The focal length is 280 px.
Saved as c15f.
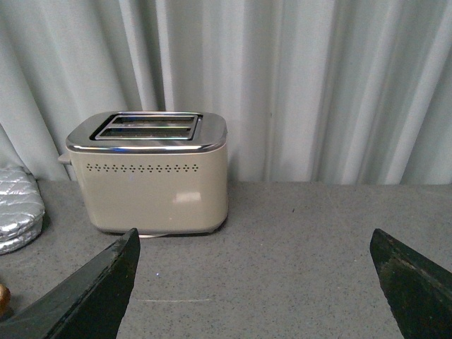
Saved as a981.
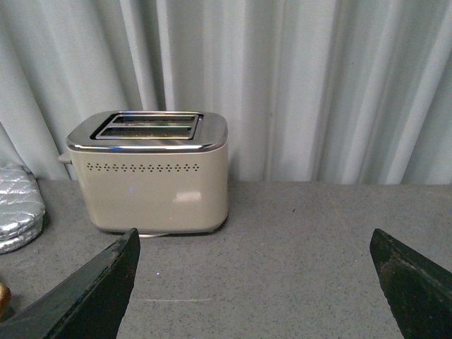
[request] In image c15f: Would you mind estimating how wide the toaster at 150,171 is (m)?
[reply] Probably around 0.235 meters.
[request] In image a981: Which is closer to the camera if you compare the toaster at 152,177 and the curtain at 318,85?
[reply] The toaster is closer to the camera.
